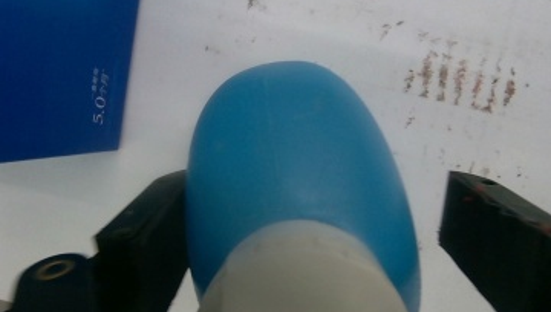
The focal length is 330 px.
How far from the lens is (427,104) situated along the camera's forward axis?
21.9cm

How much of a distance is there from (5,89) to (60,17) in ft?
0.150

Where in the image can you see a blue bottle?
[300, 150]

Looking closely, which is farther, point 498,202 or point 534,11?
point 534,11

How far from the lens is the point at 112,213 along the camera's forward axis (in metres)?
0.245

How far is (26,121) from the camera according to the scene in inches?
6.20

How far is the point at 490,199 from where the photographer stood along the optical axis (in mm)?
79

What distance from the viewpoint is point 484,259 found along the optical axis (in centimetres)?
8.0

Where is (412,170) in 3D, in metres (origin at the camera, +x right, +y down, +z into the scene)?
(0.094, 0.010, 0.224)

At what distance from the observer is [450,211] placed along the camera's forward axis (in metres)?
0.095

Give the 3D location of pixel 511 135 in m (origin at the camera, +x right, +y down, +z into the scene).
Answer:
(0.159, -0.014, 0.216)

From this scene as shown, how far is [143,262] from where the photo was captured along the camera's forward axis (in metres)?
0.067

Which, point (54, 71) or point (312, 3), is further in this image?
point (312, 3)

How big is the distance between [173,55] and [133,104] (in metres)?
0.044

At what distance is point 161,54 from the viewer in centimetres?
23.2

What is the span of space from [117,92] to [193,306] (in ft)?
0.536

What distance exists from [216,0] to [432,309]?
265 mm

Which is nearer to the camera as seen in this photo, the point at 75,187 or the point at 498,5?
the point at 498,5
